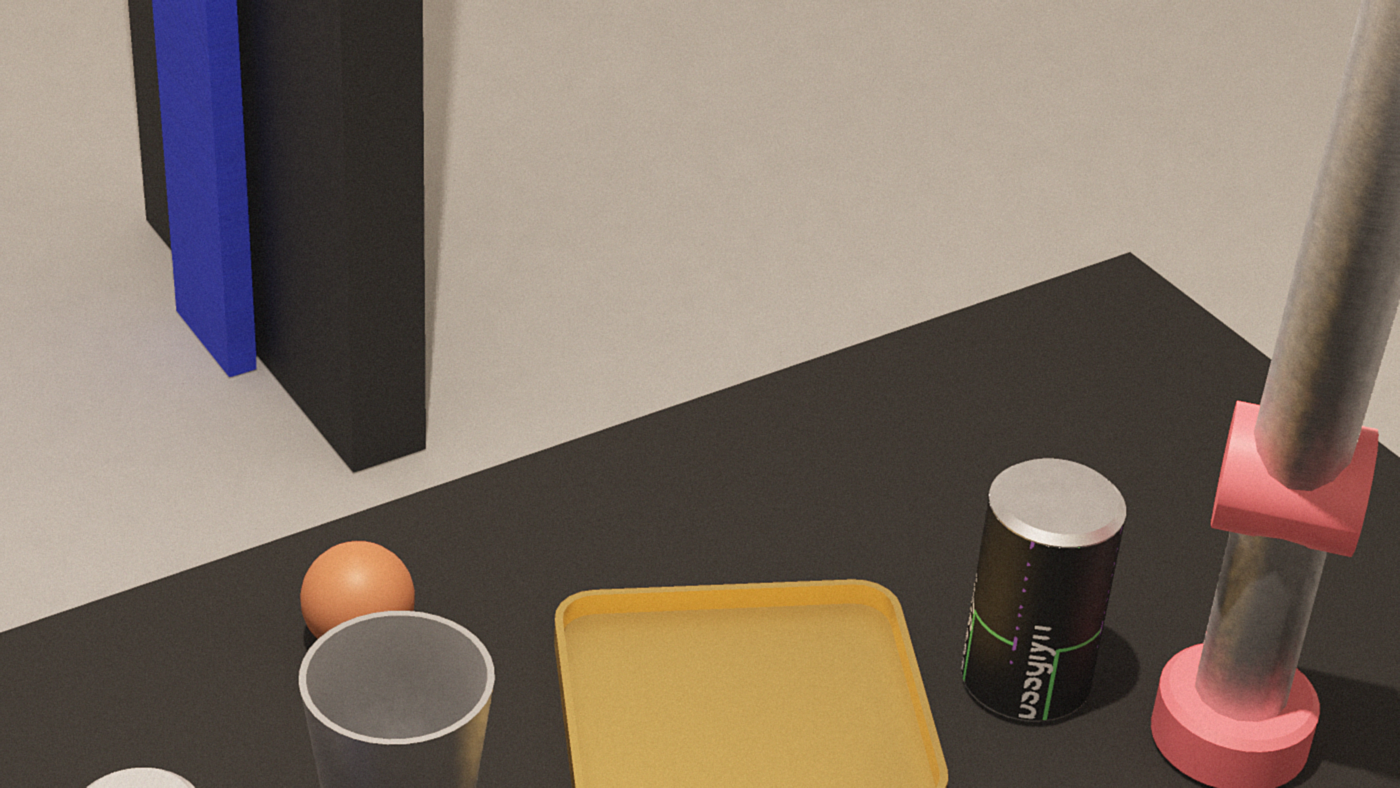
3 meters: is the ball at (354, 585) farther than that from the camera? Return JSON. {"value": false}
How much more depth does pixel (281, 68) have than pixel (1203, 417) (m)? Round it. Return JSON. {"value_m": 1.1}
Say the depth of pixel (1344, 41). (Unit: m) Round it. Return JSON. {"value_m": 3.8}
